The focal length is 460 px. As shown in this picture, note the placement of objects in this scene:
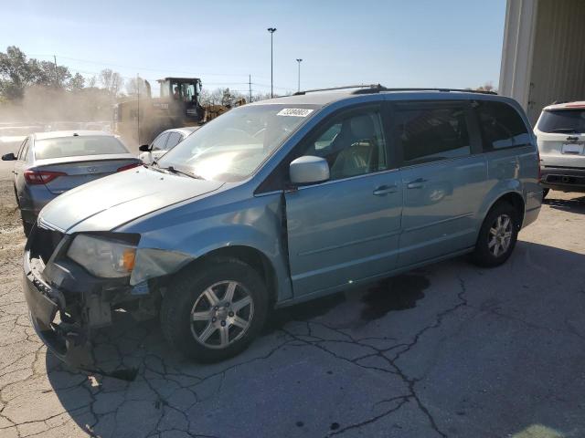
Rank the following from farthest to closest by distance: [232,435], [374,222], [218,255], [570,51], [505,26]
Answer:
[570,51] → [505,26] → [374,222] → [218,255] → [232,435]

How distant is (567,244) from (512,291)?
2.10 m

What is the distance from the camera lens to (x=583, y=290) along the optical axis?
4344 millimetres

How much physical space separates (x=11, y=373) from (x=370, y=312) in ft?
9.04

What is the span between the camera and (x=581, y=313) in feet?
12.7

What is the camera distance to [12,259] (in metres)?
5.59

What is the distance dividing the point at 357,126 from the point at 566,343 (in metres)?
2.28

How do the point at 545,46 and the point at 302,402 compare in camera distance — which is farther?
the point at 545,46

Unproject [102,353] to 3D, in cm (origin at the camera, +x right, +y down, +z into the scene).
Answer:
(-139, 99, 333)

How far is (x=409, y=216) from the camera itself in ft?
13.0

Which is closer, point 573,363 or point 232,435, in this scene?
point 232,435

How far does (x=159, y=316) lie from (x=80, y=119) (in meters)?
49.1

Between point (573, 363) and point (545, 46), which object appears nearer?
point (573, 363)

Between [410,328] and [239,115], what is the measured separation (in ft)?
7.82

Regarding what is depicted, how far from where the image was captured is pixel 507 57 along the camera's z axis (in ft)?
38.0

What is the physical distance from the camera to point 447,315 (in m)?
3.90

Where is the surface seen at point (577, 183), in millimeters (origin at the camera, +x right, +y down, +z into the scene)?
(4684, -579, 7492)

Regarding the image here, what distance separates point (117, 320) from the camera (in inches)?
116

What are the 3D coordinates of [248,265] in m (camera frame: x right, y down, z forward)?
(-0.31, 0.33, 3.22)

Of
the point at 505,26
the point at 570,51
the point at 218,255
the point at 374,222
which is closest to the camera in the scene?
the point at 218,255

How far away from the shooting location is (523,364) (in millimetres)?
3121

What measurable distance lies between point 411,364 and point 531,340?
103 centimetres

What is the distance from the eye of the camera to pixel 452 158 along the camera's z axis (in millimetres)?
4277
